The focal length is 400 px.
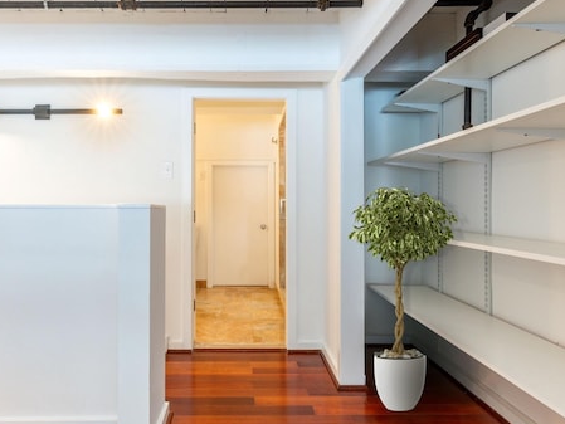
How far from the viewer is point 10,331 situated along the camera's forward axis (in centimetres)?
188

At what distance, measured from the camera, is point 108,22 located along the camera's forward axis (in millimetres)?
2724

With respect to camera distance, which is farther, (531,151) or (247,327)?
(247,327)

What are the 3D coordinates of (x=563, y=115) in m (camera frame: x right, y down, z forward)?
(0.92, -0.32, 1.40)

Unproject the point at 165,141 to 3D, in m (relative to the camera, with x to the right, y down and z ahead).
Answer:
(-0.93, -0.56, 3.05)

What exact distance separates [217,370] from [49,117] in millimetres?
2292

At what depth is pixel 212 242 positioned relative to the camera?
5.49 m

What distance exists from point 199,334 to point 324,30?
8.74 feet

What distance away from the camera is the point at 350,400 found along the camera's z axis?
8.08 feet

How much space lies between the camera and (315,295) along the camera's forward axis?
3.20m

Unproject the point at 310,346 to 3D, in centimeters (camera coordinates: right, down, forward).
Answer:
(21, 105, 319)

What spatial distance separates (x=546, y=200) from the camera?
1.93 m

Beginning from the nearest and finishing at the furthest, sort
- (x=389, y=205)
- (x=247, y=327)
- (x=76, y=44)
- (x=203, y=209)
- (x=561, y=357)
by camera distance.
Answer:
(x=561, y=357), (x=389, y=205), (x=76, y=44), (x=247, y=327), (x=203, y=209)

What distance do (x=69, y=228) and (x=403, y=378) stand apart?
1.95 m

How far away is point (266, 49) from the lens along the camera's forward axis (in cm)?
284

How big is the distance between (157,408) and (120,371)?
35 centimetres

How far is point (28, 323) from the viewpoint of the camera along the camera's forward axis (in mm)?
1893

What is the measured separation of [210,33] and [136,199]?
1360 millimetres

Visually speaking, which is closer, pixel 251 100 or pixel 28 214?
pixel 28 214

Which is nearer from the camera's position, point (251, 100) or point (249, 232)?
point (251, 100)

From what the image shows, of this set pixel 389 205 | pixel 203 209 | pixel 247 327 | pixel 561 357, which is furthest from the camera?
pixel 203 209

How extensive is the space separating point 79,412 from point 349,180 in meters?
1.98

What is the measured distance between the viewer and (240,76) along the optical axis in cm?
283
